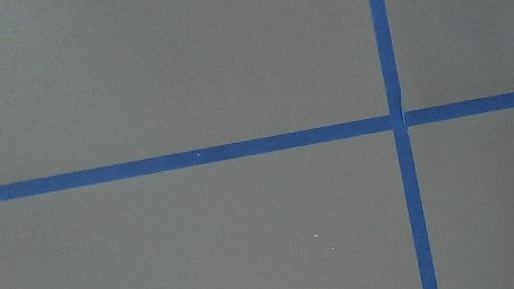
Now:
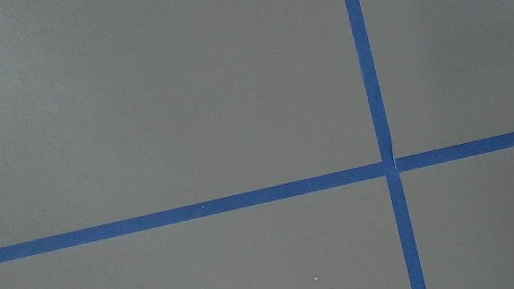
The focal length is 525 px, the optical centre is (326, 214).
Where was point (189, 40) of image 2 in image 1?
out of view
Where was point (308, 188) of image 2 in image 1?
[311, 139]
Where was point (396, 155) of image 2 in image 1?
[405, 109]
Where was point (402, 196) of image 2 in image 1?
[409, 152]
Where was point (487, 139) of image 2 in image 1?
[500, 96]
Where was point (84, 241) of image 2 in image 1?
[69, 186]
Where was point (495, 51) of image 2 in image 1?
[512, 4]
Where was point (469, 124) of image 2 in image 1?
[482, 79]
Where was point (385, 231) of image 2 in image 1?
[390, 188]
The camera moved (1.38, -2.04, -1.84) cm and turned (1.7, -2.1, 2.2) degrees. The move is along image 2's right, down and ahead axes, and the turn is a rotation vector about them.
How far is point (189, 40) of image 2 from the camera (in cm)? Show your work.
Match in image 1: out of view, so can't triangulate
Depth by eye ≈ 36.6 cm
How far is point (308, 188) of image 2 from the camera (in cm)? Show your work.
Match in image 1: (311, 139)
Lens distortion: small
Without the rotation = (311, 139) rotated by (-1.7, 2.1, -2.2) degrees = (328, 155)
Parallax in y = 155 − 188 = -33 px
Pixels from centre = 155 − 214 = -59 px
Depth = (focal length × move down − pixels from centre × move ahead) ÷ parallax = (525 × (-2.04) − (-59) × (-1.84)) ÷ (-33) = (-1071 − 108.56) ÷ (-33) = -1179.56 ÷ (-33) = 35.7 cm
